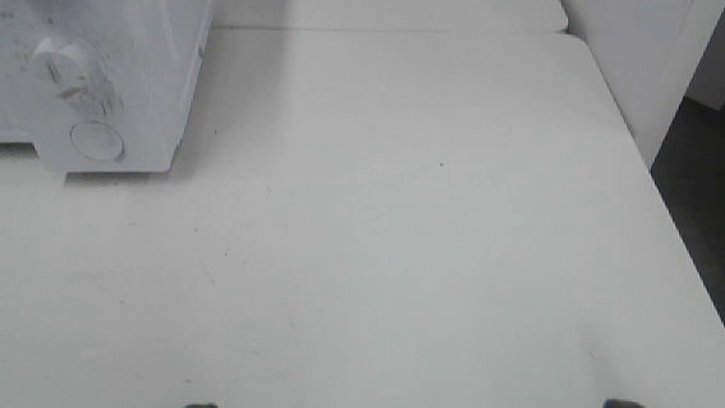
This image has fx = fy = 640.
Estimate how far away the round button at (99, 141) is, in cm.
44.8
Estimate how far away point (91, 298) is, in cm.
44.0
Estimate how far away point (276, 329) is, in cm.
43.1
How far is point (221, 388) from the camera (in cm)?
40.1
